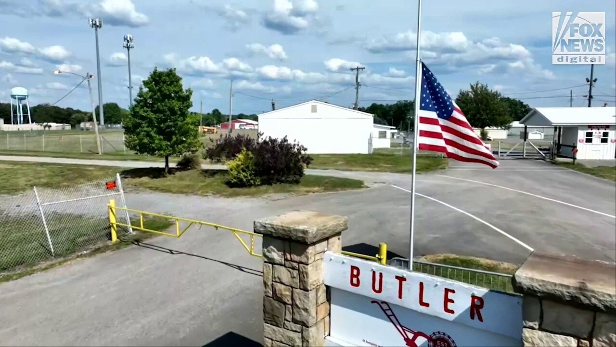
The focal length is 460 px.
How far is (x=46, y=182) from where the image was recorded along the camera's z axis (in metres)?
18.8

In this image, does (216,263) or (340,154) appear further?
(340,154)

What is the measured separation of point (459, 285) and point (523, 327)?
1.87ft

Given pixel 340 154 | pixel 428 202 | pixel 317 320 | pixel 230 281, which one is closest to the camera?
pixel 317 320

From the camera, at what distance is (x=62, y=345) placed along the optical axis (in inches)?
250

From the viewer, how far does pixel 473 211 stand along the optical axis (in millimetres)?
15055

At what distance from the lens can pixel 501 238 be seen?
38.6 ft

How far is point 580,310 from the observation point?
2.61 m

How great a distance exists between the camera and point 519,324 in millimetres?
3051

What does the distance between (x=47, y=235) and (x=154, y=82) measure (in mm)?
12334

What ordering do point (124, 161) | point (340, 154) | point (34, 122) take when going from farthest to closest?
point (340, 154) > point (124, 161) > point (34, 122)

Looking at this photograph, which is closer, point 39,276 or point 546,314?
point 546,314

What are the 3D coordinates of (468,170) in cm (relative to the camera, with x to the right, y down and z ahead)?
(949, -16, 2706)

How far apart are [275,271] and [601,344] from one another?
266 centimetres

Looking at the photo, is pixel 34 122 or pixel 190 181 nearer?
pixel 190 181

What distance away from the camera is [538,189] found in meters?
20.0

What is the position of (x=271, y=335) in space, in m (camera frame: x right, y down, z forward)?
(-0.36, 1.61, 4.54)

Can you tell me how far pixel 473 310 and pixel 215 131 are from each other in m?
58.1

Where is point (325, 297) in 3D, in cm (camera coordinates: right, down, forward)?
(16, 116, 430)

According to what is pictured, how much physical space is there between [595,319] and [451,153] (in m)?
4.41

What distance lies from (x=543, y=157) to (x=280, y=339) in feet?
115

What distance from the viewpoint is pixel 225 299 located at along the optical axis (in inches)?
309

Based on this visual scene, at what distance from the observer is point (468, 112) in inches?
2493
